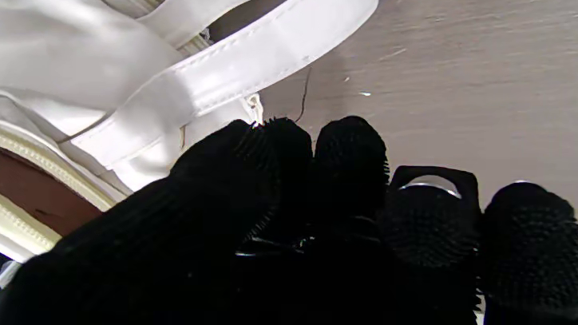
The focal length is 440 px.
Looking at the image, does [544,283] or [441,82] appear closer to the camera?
[544,283]

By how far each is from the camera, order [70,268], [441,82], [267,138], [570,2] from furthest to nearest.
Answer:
[441,82] > [570,2] > [267,138] > [70,268]

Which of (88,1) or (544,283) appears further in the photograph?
(88,1)

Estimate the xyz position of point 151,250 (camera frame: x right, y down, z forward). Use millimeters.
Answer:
(-22, 14, 71)

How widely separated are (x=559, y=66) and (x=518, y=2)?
0.04m

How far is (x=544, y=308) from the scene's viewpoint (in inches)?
3.18

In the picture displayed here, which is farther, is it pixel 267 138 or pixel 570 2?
pixel 570 2

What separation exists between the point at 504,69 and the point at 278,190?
5.02 inches

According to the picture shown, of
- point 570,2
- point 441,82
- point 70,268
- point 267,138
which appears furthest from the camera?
point 441,82

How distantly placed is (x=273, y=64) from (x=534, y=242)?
0.08 meters

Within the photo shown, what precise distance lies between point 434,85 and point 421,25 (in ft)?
0.11

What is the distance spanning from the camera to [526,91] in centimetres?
18.0

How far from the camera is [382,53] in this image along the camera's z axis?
182 mm

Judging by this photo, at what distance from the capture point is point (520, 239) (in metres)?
0.08

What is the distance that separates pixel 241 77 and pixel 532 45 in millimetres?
111

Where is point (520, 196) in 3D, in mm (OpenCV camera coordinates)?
(47, 7, 88)

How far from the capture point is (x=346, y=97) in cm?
21.2

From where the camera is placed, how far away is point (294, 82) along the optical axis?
0.21 m

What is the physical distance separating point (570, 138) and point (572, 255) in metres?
0.14

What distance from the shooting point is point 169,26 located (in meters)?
0.17

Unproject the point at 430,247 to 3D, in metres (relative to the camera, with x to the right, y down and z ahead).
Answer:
(0.028, 0.017, 0.086)

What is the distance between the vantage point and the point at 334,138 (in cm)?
10.7

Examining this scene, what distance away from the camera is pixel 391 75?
192 millimetres
